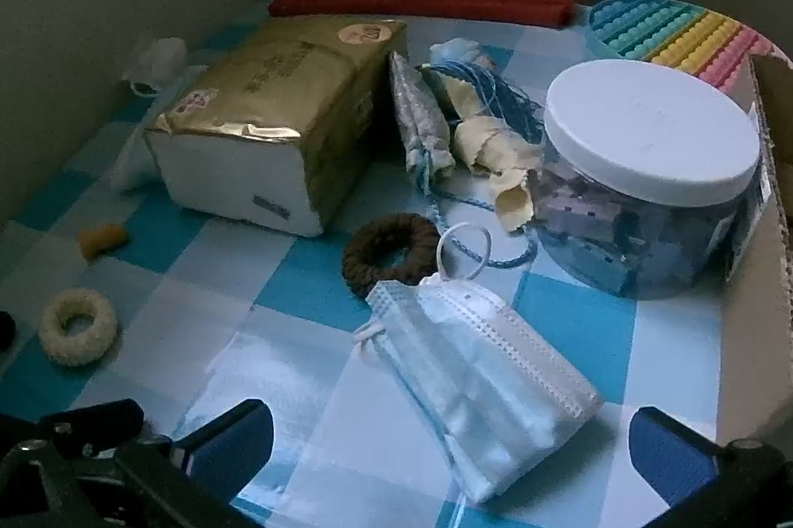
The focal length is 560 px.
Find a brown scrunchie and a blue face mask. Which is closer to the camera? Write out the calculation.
Brown scrunchie: at (393, 252), depth ~ 25.2 cm
Blue face mask: at (480, 366), depth ~ 18.3 cm
Comparison: 18.3 < 25.2
Answer: blue face mask
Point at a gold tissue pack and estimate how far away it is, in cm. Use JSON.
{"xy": [272, 128], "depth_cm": 22.3}
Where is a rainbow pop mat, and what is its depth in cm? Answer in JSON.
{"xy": [681, 31], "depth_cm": 41.8}
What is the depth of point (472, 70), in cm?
29.4
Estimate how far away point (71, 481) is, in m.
0.072
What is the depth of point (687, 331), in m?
0.228
